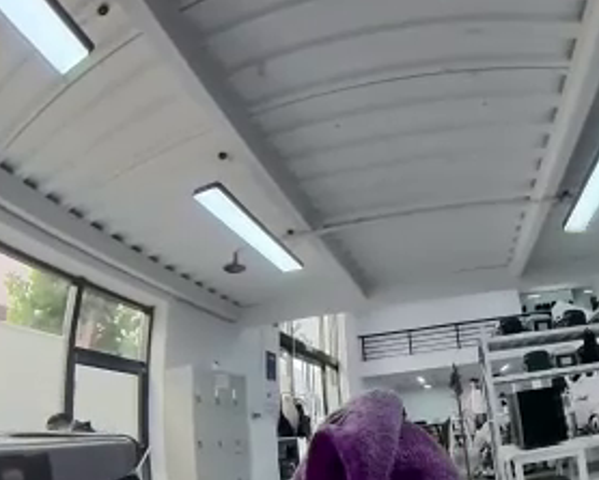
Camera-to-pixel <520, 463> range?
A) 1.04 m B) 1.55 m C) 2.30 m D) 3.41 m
B)

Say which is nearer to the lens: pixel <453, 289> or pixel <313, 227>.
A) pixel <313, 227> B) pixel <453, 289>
A)

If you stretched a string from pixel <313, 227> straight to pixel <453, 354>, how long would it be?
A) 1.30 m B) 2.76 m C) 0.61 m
B)

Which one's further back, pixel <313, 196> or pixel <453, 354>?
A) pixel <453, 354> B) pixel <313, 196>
A)

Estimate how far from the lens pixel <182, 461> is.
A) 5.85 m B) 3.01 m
B)

